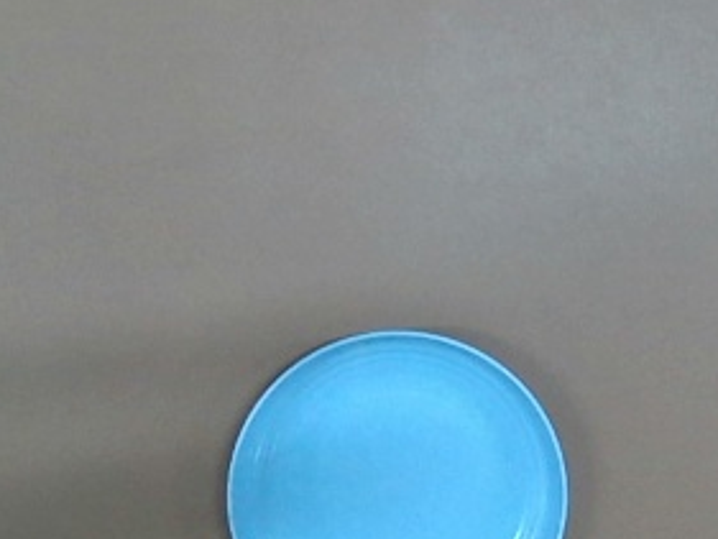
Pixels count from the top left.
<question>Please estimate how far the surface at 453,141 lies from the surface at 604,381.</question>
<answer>My estimate is 17.1 cm.</answer>
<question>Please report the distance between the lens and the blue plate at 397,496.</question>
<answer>59.5 cm.</answer>
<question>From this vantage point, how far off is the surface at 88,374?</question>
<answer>Estimated at 60.7 cm.</answer>
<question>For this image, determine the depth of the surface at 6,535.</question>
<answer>The depth is 61.6 cm.</answer>
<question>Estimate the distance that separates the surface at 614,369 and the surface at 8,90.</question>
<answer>The distance is about 39.6 cm.</answer>
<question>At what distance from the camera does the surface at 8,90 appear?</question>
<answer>Roughly 59.9 cm from the viewpoint.</answer>
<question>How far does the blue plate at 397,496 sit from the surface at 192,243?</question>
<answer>Just about 19.4 cm.</answer>
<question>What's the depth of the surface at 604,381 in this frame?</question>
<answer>The camera is 58.9 cm from the surface at 604,381.</answer>
